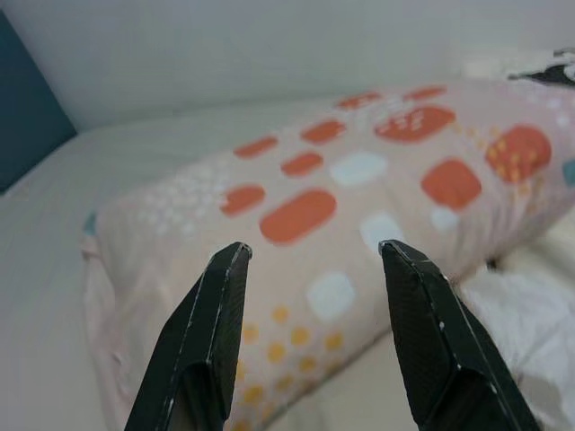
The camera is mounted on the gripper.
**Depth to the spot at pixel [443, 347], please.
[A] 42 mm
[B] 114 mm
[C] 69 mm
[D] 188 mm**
C

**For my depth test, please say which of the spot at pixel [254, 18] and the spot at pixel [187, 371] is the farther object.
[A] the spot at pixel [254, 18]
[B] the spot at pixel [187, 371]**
A

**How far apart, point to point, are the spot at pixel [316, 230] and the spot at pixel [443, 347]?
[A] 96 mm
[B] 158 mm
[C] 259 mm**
C

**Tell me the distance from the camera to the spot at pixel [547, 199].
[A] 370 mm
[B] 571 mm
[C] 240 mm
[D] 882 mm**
A

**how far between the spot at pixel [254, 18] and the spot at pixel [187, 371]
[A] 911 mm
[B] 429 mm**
A

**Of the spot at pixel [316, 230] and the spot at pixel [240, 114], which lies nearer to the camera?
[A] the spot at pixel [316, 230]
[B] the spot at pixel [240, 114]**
A

